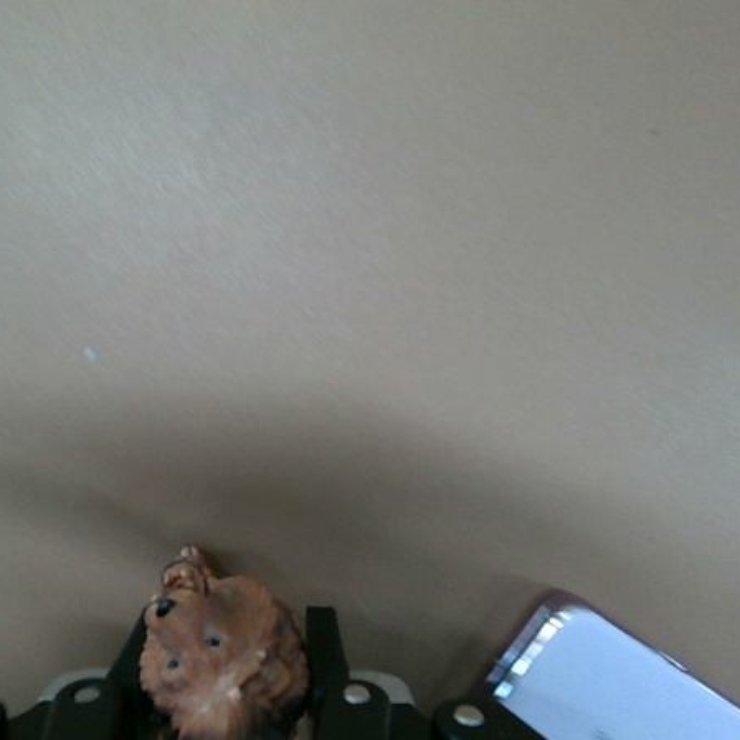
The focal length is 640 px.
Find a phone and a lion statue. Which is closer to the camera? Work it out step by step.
Phone: pixel (636, 712), depth ≈ 18.3 cm
Lion statue: pixel (227, 668), depth ≈ 12.2 cm
Compare the depths: 12.2 < 18.3
Closer: lion statue
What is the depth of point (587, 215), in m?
0.175
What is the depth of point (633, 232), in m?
0.176
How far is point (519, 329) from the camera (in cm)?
17.7
